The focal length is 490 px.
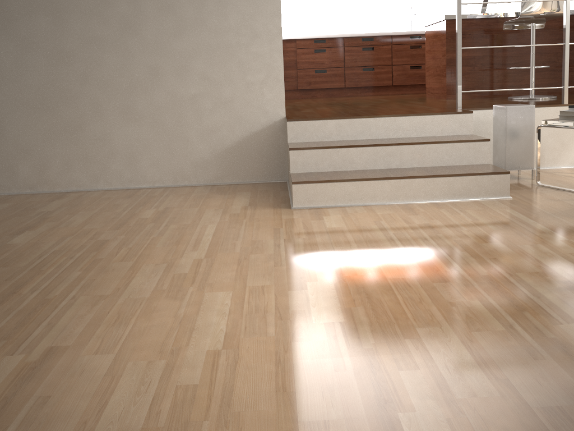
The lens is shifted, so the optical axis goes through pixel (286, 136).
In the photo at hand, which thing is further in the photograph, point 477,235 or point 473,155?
point 473,155

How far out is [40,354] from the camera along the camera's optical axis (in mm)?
1314

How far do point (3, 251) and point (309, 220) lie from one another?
1398 mm

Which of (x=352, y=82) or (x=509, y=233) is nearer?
(x=509, y=233)

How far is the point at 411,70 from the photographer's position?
634cm

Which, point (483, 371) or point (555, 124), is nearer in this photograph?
point (483, 371)

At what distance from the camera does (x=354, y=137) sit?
3.16 m

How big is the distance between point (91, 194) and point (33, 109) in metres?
0.70

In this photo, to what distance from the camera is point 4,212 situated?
288 centimetres

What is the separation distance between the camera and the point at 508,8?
692 cm

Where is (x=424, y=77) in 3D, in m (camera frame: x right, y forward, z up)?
(1.77, 6.35, 0.76)

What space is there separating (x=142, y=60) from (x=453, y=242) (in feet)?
7.54

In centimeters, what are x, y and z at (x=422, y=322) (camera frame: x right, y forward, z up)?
(39, 140, -53)

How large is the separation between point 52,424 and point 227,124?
244 cm

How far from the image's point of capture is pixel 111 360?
1.27 m

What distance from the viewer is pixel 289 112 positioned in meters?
3.79

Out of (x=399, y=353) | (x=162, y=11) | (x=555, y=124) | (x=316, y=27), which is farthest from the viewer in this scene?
(x=316, y=27)

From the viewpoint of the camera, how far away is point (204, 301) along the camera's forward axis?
5.23 ft

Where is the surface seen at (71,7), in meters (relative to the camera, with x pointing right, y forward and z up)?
(-1.43, 3.25, 0.86)

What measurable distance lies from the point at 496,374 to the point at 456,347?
0.42ft

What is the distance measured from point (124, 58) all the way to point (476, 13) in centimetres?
535

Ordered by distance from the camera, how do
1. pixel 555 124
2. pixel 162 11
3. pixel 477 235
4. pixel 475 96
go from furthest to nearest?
1. pixel 475 96
2. pixel 162 11
3. pixel 555 124
4. pixel 477 235

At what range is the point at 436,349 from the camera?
1.26m
